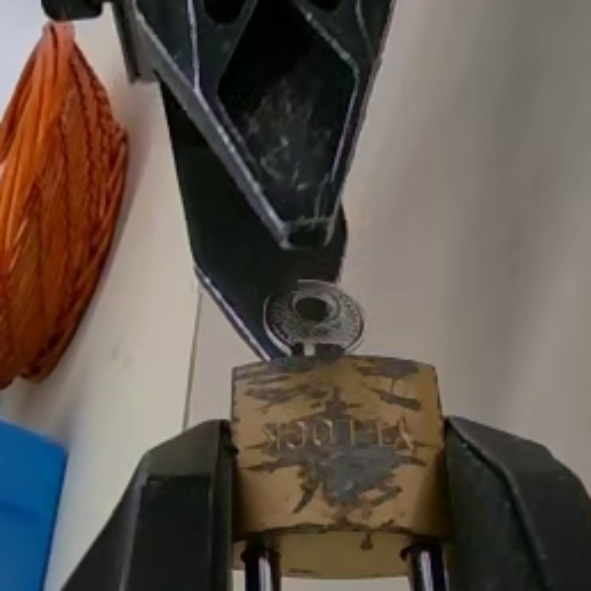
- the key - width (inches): 0.4
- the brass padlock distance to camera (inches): 3.6
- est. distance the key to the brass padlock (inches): 0.8
